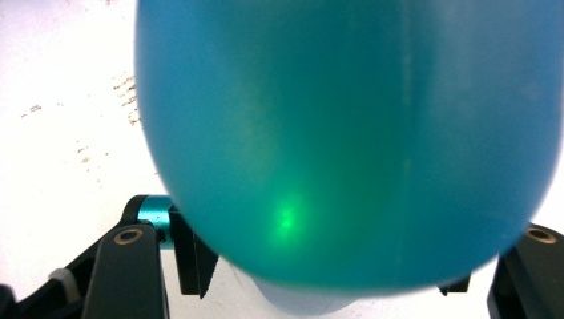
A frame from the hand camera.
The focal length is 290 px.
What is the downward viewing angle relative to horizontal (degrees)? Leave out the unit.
62
